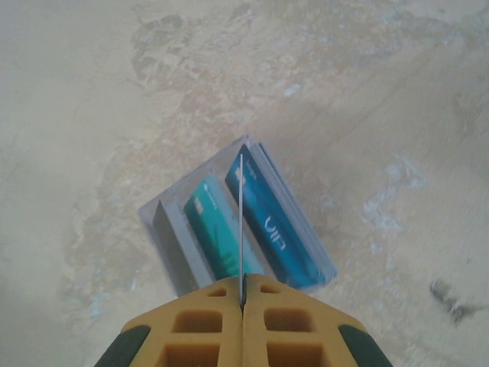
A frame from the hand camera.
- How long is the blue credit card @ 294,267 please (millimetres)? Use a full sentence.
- The longest visible dimension of the blue credit card @ 294,267 is 85 mm.
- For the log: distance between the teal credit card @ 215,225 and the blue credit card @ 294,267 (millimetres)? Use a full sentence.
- The direct distance between the teal credit card @ 215,225 and the blue credit card @ 294,267 works out to 60 mm.
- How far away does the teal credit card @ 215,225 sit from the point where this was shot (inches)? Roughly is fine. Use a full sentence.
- The depth of the teal credit card @ 215,225 is 8 in.
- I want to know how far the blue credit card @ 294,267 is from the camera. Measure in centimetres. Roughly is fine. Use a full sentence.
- Looking through the camera, the blue credit card @ 294,267 is about 17 cm away.
